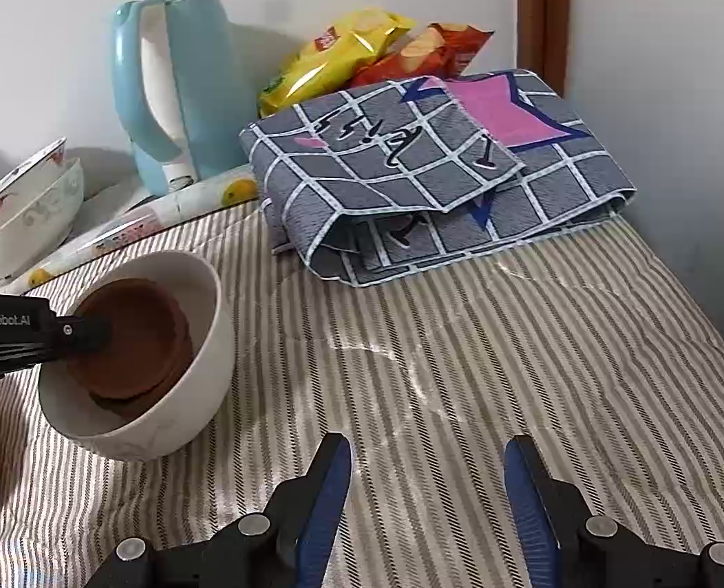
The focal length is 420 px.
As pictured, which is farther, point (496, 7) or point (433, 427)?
point (496, 7)

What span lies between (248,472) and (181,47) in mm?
349

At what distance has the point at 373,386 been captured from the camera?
0.718 feet

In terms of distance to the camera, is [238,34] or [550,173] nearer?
[550,173]

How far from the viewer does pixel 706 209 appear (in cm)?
29.6

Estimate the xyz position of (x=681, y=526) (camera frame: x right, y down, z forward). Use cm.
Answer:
(14.4, 10.5, 13.1)

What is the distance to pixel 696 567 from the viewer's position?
0.162 feet

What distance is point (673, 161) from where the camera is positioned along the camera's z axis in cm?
32.7

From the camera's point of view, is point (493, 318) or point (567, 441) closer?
point (567, 441)

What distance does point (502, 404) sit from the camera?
0.649 ft

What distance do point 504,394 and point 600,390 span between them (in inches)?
2.09

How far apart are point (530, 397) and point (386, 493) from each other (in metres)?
0.086

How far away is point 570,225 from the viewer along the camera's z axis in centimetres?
28.0

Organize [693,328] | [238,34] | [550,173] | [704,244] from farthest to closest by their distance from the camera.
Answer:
[238,34] > [704,244] > [550,173] > [693,328]

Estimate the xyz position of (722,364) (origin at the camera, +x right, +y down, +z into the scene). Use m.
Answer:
(0.215, 0.038, 0.184)

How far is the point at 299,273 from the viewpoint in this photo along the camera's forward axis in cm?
29.3

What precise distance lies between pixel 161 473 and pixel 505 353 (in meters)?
0.202

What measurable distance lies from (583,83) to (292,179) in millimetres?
414

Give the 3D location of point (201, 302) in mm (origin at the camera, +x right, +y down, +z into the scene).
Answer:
(-90, 3, 226)

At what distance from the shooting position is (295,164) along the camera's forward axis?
0.273 metres

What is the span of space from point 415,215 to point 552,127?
0.139m

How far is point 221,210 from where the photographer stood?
374 mm

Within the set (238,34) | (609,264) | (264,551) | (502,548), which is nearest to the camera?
(264,551)
